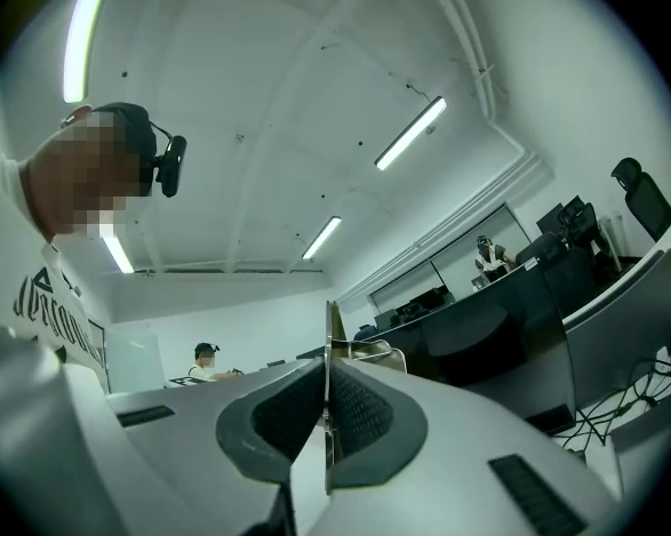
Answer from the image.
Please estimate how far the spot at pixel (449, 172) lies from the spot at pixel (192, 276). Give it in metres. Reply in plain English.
I'd say 5.58 m.
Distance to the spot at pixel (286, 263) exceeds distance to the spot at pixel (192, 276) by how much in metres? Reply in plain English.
Estimated 1.44 m.
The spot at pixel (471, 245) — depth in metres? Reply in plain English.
Depth: 2.81 m.
